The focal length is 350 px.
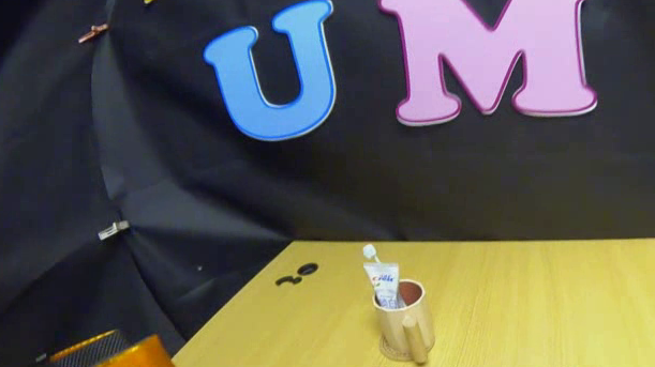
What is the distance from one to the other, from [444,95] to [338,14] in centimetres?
27.3

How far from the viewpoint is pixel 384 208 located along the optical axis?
76.2cm

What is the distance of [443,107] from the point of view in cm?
58.4

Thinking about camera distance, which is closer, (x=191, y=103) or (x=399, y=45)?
(x=399, y=45)

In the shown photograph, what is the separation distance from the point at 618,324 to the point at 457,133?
1.544 feet

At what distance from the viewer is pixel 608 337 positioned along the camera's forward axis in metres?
0.315

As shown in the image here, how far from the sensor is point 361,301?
0.632 metres

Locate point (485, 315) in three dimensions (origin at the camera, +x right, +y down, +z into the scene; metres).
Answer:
(0.244, 0.244, 0.477)

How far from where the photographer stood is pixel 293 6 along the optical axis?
0.611 m

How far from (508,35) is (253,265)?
89.3 centimetres

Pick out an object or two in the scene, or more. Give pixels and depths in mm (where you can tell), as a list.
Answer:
- cup (405, 326): 416 mm
- toothpaste (385, 283)

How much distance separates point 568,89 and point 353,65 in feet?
1.282

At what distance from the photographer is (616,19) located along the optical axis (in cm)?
36.7

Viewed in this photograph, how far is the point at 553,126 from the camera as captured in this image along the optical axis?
0.507 meters

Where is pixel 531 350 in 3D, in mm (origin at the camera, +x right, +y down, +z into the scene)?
(265, 266, 363)

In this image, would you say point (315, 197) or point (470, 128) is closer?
point (470, 128)

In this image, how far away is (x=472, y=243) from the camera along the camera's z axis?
0.714 metres

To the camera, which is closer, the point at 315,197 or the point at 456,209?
the point at 456,209
